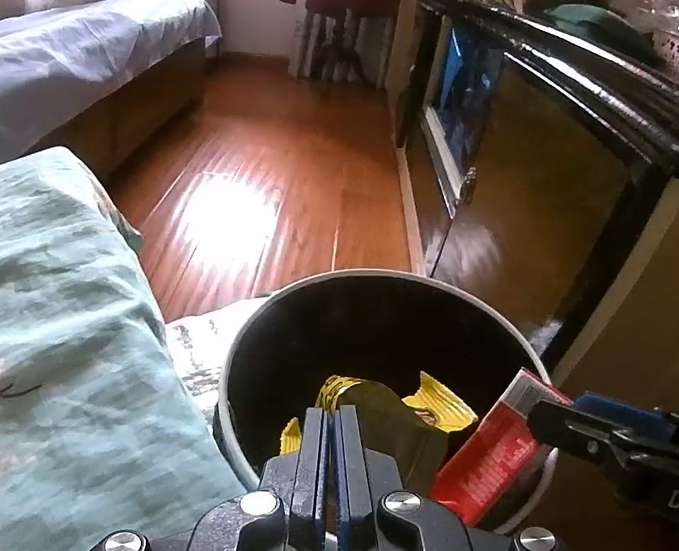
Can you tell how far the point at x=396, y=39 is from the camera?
about 1.91m
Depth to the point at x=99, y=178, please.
about 1.07m
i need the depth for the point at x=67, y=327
about 0.18m
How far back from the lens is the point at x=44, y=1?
about 1.43m
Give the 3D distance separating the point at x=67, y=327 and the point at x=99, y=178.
about 1.07m
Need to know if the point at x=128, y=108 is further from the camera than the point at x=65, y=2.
no
